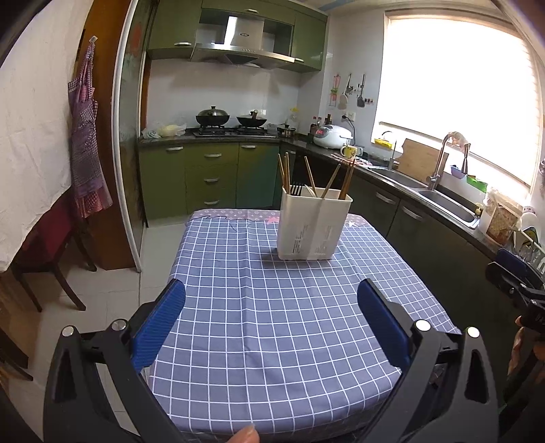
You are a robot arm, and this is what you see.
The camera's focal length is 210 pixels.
> In this picture, how far from the camera is the spot at pixel x=293, y=172? Measure in mm. Return JSON.
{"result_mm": 1733}
> In this picture, how far from the camera is the spot at pixel x=285, y=244? Measure in mm. Return JSON.
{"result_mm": 446}
> In this picture, how far from the camera is the spot at pixel x=421, y=201? Measure in mm. Return JSON.
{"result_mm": 773}
> In this picture, how far from the camera is the spot at pixel x=190, y=55? Measure in mm. Return JSON.
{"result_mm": 1386}
> In this picture, how far from the camera is the spot at pixel x=169, y=253? Measure in mm. Return JSON.
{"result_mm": 1483}
> In this picture, how far from the camera is the spot at pixel x=441, y=224? Measure in mm. Return JSON.
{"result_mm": 680}
